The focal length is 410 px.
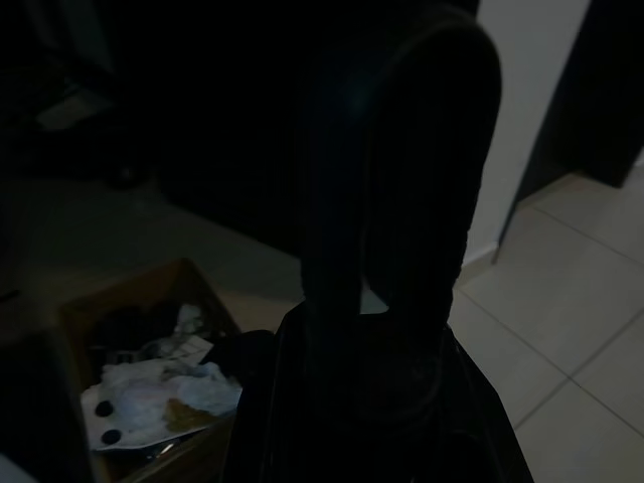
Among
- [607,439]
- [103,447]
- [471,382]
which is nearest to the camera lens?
[471,382]

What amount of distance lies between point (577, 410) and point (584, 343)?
0.201 meters

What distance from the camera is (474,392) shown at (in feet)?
0.238

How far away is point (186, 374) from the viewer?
782 mm

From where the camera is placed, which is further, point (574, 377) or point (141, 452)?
point (574, 377)

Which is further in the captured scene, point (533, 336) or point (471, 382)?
point (533, 336)

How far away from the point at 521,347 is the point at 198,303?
32.26 inches

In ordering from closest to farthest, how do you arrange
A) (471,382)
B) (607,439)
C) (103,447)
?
1. (471,382)
2. (103,447)
3. (607,439)

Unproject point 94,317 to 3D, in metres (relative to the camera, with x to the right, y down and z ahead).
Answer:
(-0.522, 0.187, 0.948)

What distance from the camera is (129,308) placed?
98.0cm

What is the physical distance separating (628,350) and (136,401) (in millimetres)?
1132

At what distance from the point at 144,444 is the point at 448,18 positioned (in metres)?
0.777

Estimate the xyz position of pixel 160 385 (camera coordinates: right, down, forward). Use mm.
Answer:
(-279, 262, 718)

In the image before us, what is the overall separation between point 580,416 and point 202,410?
80.5 centimetres

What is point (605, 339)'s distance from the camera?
1.043 metres

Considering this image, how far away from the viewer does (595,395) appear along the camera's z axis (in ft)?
3.043

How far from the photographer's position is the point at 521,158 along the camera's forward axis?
99.3cm

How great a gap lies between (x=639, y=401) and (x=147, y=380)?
3.461 ft

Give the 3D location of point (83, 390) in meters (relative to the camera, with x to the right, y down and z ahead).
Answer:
(-0.436, 0.284, 0.754)

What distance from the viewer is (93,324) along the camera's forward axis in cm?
95.3

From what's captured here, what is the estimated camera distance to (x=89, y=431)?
26.62 inches

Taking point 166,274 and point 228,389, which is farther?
point 166,274

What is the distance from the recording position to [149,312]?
0.996m
